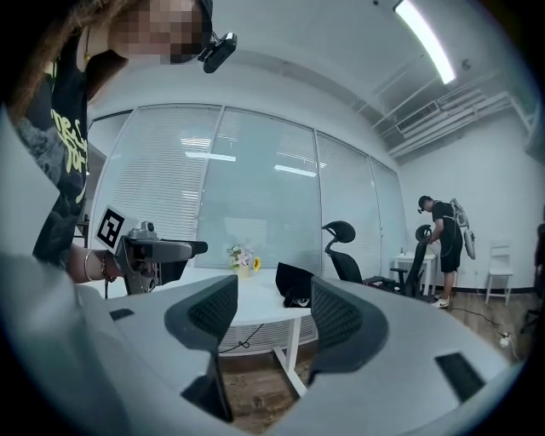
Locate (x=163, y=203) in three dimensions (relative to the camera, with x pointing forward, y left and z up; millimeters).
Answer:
(808, 853, 79)

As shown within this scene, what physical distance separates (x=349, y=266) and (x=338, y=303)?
68.4cm

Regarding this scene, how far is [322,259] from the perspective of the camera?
112.6 centimetres

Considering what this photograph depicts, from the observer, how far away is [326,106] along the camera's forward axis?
5.402 ft

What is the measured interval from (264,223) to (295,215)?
11.90 inches

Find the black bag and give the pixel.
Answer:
(295, 284)

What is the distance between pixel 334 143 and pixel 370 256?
157.1 cm

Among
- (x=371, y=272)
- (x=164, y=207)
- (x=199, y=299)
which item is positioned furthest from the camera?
(x=371, y=272)

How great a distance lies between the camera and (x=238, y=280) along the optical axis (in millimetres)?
674

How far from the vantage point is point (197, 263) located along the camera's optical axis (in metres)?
0.826

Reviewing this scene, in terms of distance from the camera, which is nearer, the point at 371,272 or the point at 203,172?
the point at 203,172

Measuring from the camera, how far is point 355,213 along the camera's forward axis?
1392 mm

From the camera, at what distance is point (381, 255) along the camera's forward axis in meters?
1.447

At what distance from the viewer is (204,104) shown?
3.449ft

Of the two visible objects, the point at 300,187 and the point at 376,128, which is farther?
the point at 376,128

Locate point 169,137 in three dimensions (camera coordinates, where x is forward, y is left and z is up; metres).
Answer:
(0.895, 0.981, 0.720)

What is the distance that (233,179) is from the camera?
40.38 inches

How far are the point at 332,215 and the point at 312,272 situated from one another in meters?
0.610
